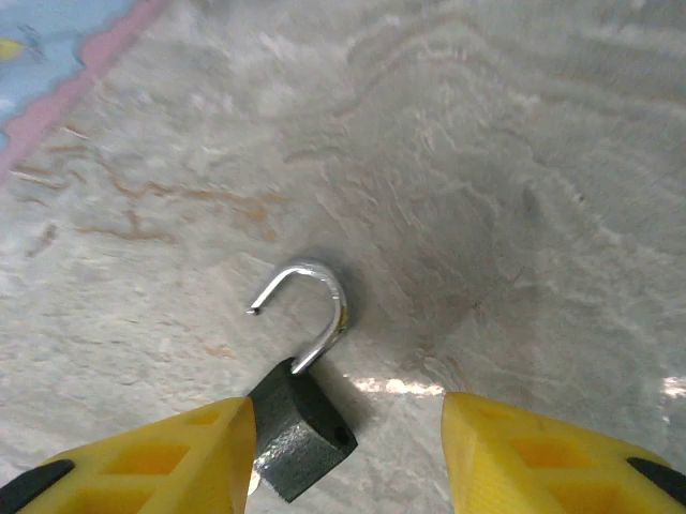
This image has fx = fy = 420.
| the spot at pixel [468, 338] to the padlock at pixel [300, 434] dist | 5 centimeters |
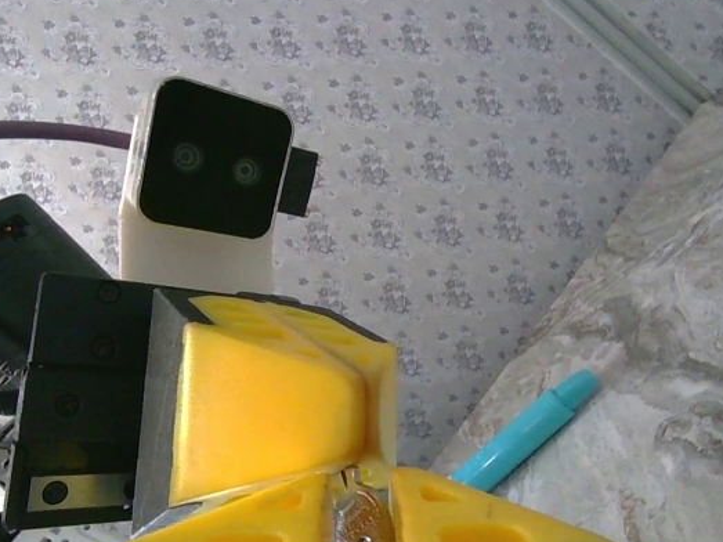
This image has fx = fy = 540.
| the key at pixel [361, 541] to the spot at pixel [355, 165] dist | 63 centimeters |
